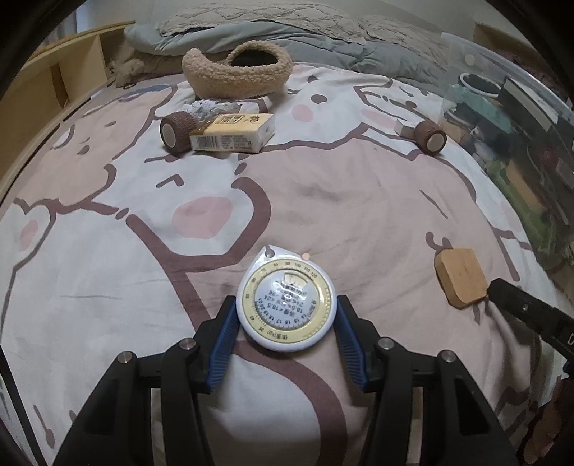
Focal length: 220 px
need distance point (335, 412) to point (368, 242)
[A] 102 mm
[B] 150 mm
[C] 69 mm
[D] 47 mm

A

Depth of point (301, 402) from the viewer?
[A] 331 mm
[B] 157 mm
[C] 75 mm

C

For this image, determine the depth of point (127, 109).
[A] 278 mm
[B] 404 mm
[C] 132 mm
[D] 192 mm

A

whats closer to the camera point (335, 412) or point (431, 153)
[A] point (431, 153)
[B] point (335, 412)

B

Now determine: point (408, 361) or point (368, 242), which is farther from the camera?
[A] point (368, 242)
[B] point (408, 361)

A

Please give distance of point (431, 153) from point (162, 280).
[A] 316 mm
[B] 563 mm

A

